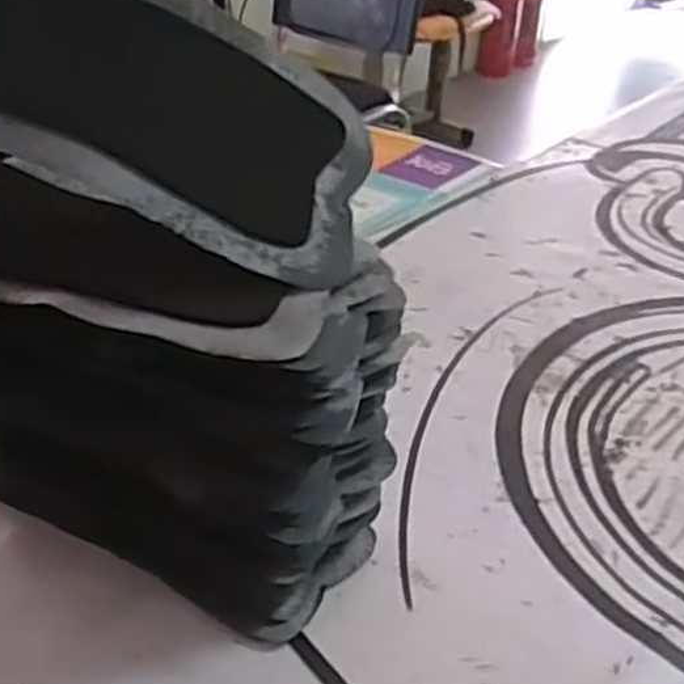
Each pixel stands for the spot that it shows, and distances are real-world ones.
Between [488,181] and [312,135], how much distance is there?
0.552m

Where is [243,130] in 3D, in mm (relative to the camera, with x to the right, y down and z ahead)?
(-42, -85, 361)

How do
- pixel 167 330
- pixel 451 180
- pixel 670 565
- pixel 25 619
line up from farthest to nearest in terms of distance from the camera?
pixel 451 180, pixel 670 565, pixel 25 619, pixel 167 330

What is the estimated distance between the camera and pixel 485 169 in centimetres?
91.6

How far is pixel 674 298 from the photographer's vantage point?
71.7 cm

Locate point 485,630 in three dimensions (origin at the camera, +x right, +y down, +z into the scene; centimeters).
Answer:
(7.2, 14.7, 42.3)

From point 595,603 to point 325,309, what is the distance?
0.757 feet

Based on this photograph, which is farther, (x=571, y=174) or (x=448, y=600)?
(x=571, y=174)

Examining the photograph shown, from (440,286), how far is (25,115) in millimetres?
438

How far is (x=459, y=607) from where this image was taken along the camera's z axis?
0.434m

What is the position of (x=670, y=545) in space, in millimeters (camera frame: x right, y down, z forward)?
(179, 114, 479)

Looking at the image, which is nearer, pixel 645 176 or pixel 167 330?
pixel 167 330

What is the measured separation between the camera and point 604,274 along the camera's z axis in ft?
2.433

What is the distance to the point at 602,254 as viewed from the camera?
2.515 feet

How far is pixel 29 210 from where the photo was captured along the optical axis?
396 millimetres

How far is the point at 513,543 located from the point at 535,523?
2.2cm

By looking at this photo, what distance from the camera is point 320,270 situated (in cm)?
34.0

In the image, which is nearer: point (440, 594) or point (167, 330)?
point (167, 330)

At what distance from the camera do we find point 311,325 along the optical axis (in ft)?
1.042

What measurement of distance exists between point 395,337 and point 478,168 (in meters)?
0.569

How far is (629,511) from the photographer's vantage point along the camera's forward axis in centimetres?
49.9

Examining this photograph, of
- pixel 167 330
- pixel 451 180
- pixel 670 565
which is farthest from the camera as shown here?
pixel 451 180

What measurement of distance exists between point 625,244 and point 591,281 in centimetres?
7.9
